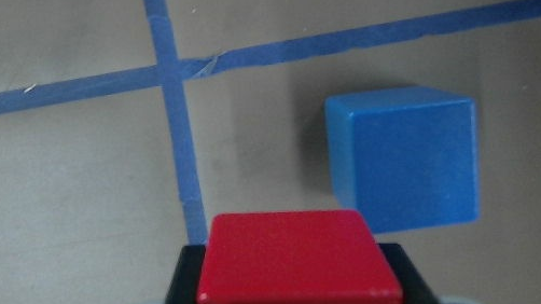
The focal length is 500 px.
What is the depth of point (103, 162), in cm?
23.8
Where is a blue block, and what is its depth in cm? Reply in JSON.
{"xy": [403, 155], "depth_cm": 19.2}
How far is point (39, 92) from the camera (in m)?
0.233
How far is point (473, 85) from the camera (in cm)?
24.1
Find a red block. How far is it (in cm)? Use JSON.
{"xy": [299, 267], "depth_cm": 12.7}
